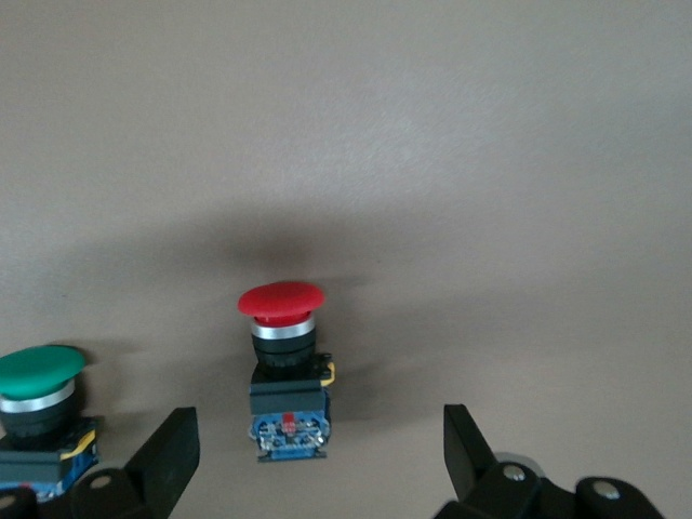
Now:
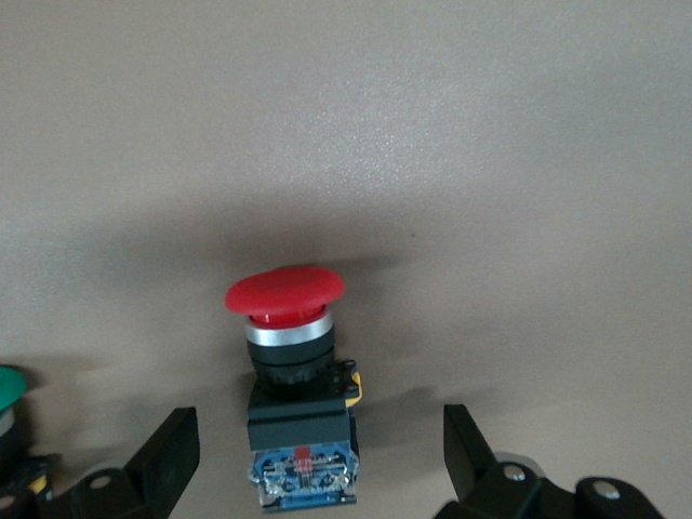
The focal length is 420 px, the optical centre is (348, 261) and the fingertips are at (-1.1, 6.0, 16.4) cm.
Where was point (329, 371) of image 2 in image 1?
[311, 360]
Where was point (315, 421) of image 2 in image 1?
[299, 395]
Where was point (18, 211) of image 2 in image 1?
[69, 225]
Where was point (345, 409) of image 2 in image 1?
[320, 387]
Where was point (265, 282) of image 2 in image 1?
[266, 293]
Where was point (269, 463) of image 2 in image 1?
[264, 424]
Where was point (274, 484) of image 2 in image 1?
[266, 441]
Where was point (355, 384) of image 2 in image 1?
[329, 370]
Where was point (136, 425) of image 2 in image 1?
[163, 396]
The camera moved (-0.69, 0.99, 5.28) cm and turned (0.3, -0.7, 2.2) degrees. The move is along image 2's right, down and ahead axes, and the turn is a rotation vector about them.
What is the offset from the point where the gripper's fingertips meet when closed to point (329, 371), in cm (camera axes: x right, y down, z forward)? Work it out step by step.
Same point in image 1: (311, 360)
Lens distortion: small, but the point shifts too little to triangulate reliably
Depth ≈ 15.1 cm
Right of the camera = (x − centre x) × depth / focal length = (329 − 348) × 15.1 / 420 = -0.7 cm
Down from the camera = (y − centre y) × depth / focal length = (371 − 261) × 15.1 / 420 = 4.0 cm
From the fingertips = (right, down, depth) − fingertips = (-0.7, 4.0, 15.1) − (-1.1, 6.0, 16.4) = (0.4, -2.0, -1.3) cm
Would closing now pinch that exact spot? no
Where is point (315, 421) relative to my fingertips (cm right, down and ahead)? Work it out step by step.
Same point in image 1: (299, 395)
Lens distortion: small
Corrected for the turn = (299, 395) rotated by (-0.3, 0.7, -2.2) degrees = (309, 399)
Shift in y = 399 − 421 = -22 px
Pixels from centre = 399 − 261 = 138 px
Depth = (focal length × move down − pixels from centre × move ahead) / shift = (420 × 0.99 − 138 × 5.28) / (-22) = (415.8 − 728.64) / (-22) = -312.84 / (-22) = 14.2 cm
Right of the camera = (x − centre x) × depth / focal length = (315 − 348) × 14.2 / 420 = -1.1 cm
Down from the camera = (y − centre y) × depth / focal length = (421 − 261) × 14.2 / 420 = 5.4 cm
From the fingertips = (right, down, depth) − fingertips = (-1.1, 5.4, 14.2) − (-1.1, 6.0, 16.4) = (0.0, -0.6, -2.2) cm
Would closing now pinch that exact spot? yes
